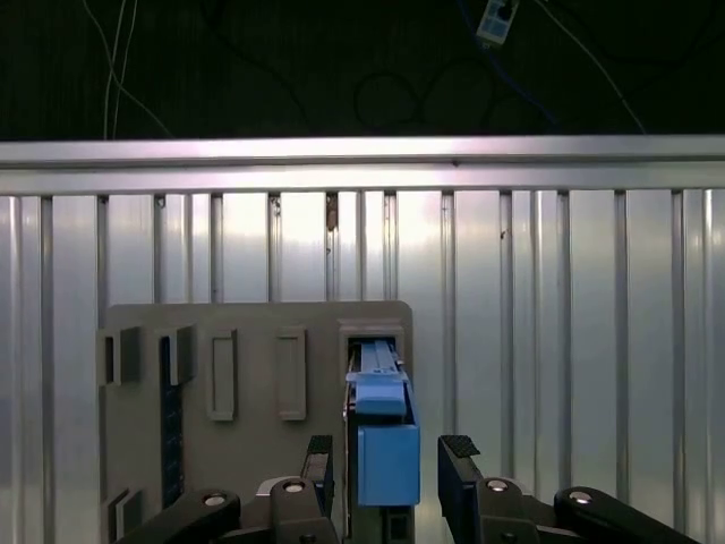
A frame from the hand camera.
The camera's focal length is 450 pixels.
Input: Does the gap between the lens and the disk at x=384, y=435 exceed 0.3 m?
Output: No.
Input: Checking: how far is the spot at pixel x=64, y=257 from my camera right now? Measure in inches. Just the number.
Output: 12.2
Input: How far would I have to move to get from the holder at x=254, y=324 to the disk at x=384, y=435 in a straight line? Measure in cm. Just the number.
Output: 17.2
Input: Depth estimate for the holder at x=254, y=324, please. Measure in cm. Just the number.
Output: 30.1
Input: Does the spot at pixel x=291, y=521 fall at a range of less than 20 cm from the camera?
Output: Yes.
